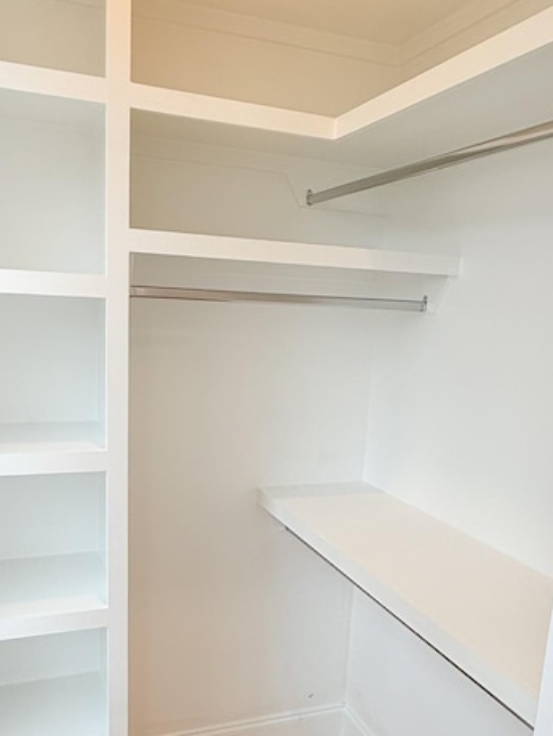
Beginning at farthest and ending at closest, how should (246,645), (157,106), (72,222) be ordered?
(246,645) → (72,222) → (157,106)

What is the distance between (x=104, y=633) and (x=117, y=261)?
2.99ft

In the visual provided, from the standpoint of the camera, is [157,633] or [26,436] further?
[157,633]

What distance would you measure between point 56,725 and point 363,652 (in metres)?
1.04

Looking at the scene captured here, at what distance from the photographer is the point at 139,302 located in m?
1.85

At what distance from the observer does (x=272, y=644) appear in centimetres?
214

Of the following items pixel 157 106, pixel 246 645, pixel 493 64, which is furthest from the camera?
pixel 246 645

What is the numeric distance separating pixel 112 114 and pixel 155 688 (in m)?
1.62

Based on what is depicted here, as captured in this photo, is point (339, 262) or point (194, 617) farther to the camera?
point (194, 617)

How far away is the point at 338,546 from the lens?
159cm

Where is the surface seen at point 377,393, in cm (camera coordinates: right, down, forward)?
(32, 9, 213)

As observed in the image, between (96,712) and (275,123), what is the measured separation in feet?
5.06

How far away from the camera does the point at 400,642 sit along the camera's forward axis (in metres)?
1.98

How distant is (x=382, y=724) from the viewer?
204 cm

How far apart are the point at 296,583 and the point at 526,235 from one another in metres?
1.26

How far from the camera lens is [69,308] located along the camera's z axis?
1.76 m

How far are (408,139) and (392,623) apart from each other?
138 centimetres

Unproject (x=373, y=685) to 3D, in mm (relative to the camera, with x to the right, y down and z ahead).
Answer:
(322, 1059, 2116)

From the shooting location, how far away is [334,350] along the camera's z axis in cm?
210

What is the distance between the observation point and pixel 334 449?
7.03ft

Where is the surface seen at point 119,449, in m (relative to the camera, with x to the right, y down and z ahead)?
(-0.36, 0.19, 1.50)

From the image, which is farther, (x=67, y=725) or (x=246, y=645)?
(x=246, y=645)

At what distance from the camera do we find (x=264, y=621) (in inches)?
83.5
